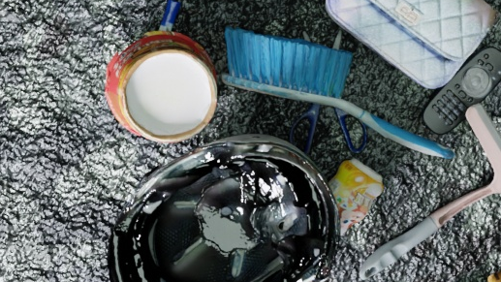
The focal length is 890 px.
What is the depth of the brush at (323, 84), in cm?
110.8
